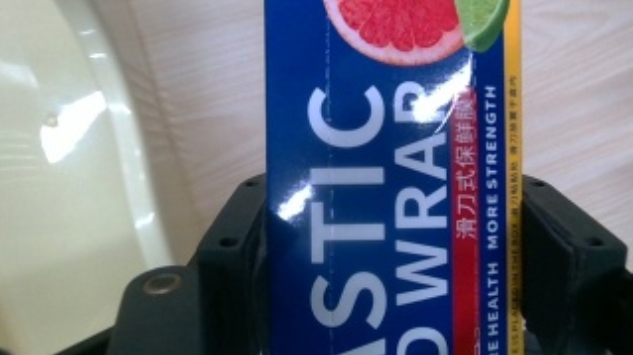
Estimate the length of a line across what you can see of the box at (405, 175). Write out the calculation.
Physical size ≈ 5.0 cm
Endpoints: (268, 177), (520, 175)
Apparent size = √((520 − 268)² + (177 − 175)²) = 252 px
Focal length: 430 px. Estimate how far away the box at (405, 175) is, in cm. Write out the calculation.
Distance from the camera = focal length × physical size / apparent size = 430 × 5.0 / 252 = 8.5 cm
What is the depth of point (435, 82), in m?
0.083
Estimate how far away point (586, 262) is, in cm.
7.0
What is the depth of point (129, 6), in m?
0.289
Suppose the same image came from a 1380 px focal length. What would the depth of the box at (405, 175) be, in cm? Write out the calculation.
Distance from the camera = focal length × physical size / apparent size = 1380 × 5.0 / 252 = 27.4 cm
